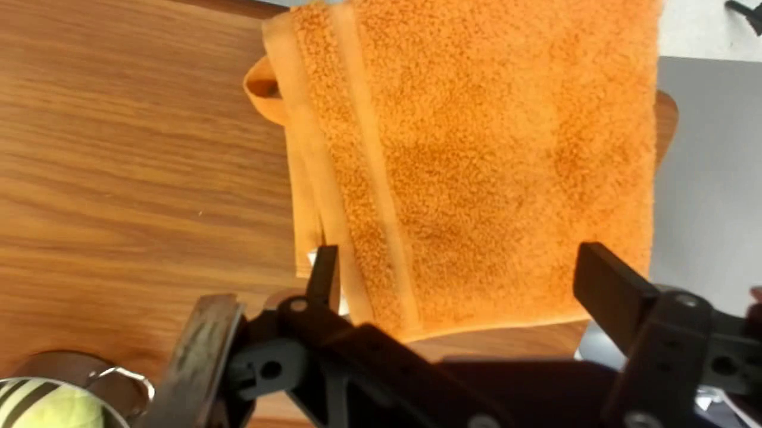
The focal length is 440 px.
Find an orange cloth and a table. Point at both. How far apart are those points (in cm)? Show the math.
Orange cloth: at (506, 179), depth ≈ 19.2 cm
Table: at (149, 148), depth ≈ 22.0 cm
Offset in the image plane ≈ 17.3 cm
Depth offset = 22.0 - 19.2 = 2.8 cm
Distance = √(offset in the image plane² + depth offset²) = √(17.3² + 2.8²) = 17.5 cm
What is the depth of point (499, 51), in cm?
18.0
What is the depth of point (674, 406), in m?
0.073
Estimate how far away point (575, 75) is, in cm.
18.5
